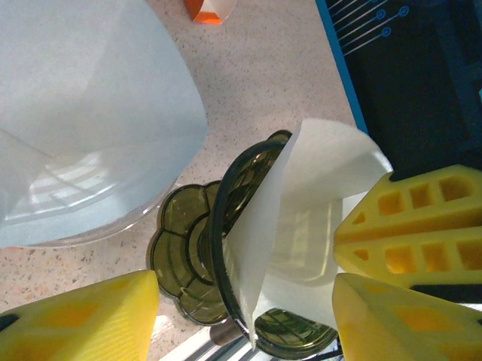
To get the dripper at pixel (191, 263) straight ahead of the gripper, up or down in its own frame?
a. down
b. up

a. down

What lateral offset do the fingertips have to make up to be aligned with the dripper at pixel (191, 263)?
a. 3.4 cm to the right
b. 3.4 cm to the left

b. 3.4 cm to the left

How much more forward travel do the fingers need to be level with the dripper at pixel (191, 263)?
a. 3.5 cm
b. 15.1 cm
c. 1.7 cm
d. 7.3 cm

d. 7.3 cm

